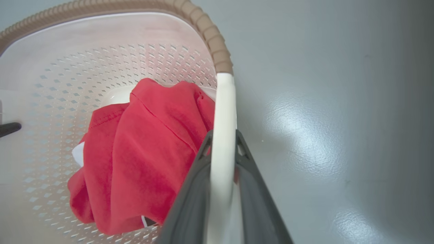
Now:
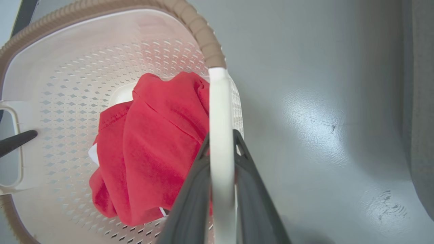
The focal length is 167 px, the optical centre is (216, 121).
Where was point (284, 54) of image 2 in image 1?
[294, 64]
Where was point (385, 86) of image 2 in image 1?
[387, 106]
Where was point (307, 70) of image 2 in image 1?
[315, 82]
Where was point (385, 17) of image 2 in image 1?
[394, 40]
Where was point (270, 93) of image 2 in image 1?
[276, 101]
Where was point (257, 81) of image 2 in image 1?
[265, 88]
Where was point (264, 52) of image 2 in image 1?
[275, 60]
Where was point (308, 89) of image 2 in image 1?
[314, 101]
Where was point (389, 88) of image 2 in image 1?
[391, 108]
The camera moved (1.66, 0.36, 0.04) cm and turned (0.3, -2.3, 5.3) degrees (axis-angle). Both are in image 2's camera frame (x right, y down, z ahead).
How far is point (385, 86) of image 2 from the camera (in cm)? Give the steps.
Match in image 1: (387, 106)
Lens distortion: too large to triangulate
Depth by eye: about 17.7 cm
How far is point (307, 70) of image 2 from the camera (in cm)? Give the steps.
Match in image 1: (315, 82)
Lens distortion: small
Corrected for the turn = (315, 82) rotated by (-0.3, 2.3, -5.3) degrees = (320, 72)
Shift in x = 320 - 307 = 13 px
Pixels from centre = 320 - 216 = 104 px
Depth = (focal length * move right - pixels from centre * move ahead) / shift = (167 * 1.66 - 104 * 0.04) / 13 = (277.22 - 4.16) / 13 = 273.06 / 13 = 21.0 cm
